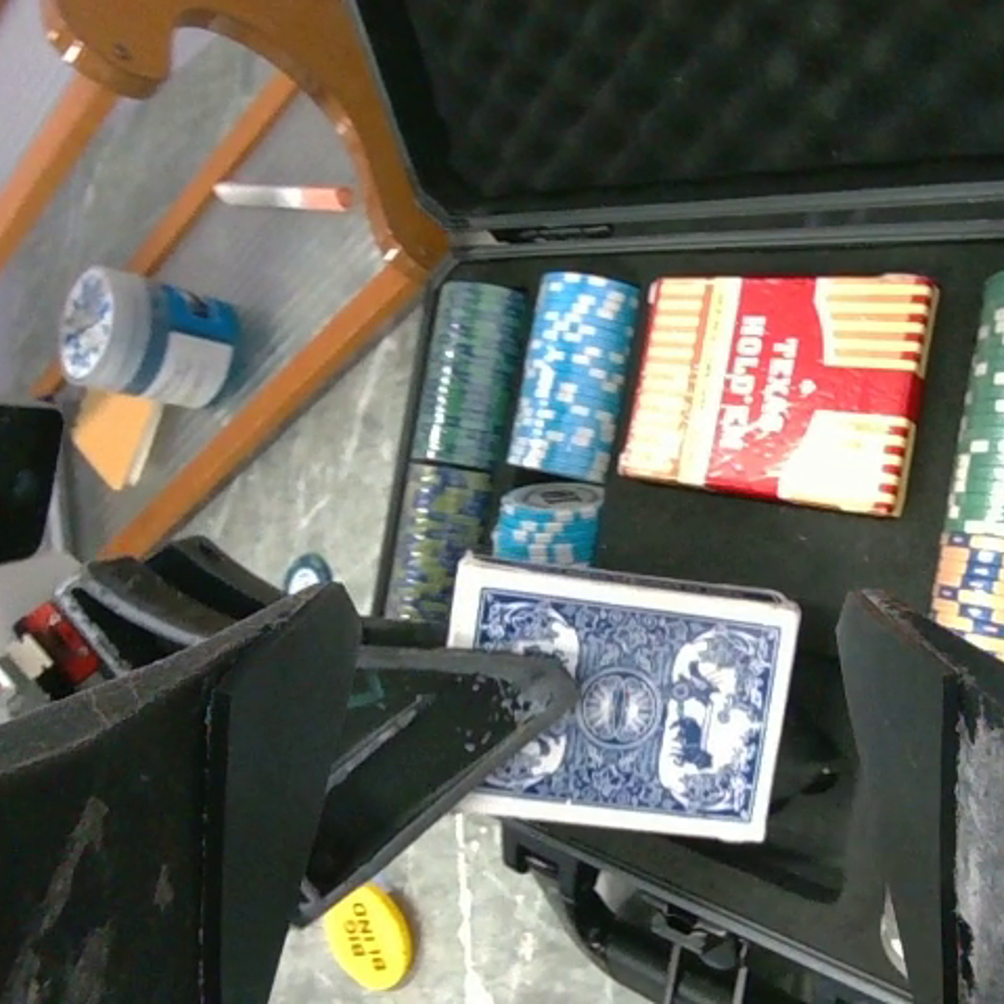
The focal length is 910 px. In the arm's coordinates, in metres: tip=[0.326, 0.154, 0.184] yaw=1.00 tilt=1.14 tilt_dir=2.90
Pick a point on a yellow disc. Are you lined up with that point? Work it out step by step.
Yellow disc: pixel (364, 921)
Where the gripper would land, going straight down: (875, 626)
Error right in the picture: about -0.265 m
Error up in the picture: about -0.130 m
Picture right, in the arm's axes = (cos(yaw), sin(yaw)) = (cos(1.00), sin(1.00)) = (0.540, 0.841)
Picture up, in the arm's axes = (-sin(yaw), cos(yaw)) = (-0.841, 0.540)
Move = error right * picture right + error up * picture up = -0.265 * (0.540, 0.841) + (-0.130) * (-0.841, 0.540) = (-0.034, -0.293) m
Goal = tip + move = (0.326, 0.154) + (-0.034, -0.293) = (0.292, -0.139) m
Length of the move = sqrt((-0.034)^2 + (-0.293)^2) = 0.295 m
Lined up (within 0.02 m)? 0.295 >= 0.02, so no
